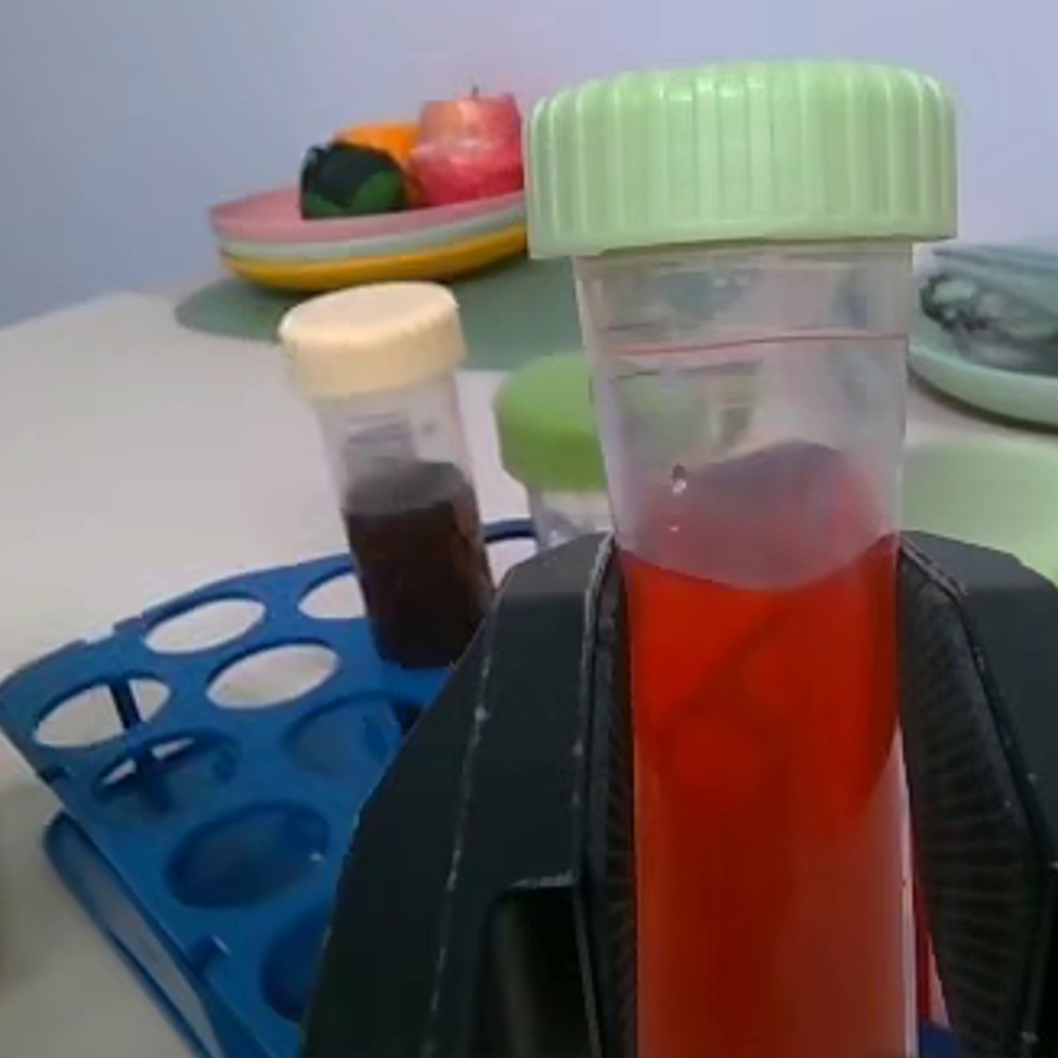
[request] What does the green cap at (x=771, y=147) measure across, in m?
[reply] 0.012 meters
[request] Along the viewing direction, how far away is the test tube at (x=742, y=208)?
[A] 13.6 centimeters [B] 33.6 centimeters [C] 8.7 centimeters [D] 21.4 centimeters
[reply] C
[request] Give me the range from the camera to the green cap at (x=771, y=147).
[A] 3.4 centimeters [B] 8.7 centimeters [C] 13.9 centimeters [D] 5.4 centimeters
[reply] B
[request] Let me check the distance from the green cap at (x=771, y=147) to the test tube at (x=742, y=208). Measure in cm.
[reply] 0.5 centimeters
